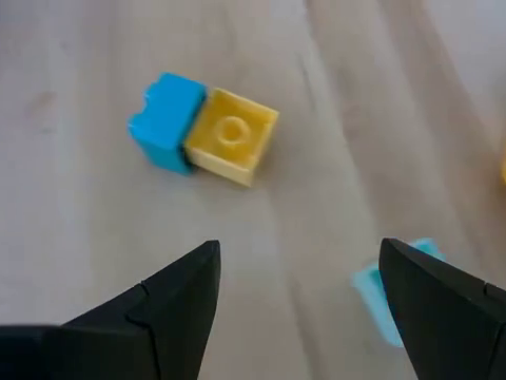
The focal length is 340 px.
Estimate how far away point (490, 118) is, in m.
0.183
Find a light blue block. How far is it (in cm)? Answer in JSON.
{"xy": [159, 126], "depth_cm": 13.6}
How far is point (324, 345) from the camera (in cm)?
14.6
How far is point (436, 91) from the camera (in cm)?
18.6
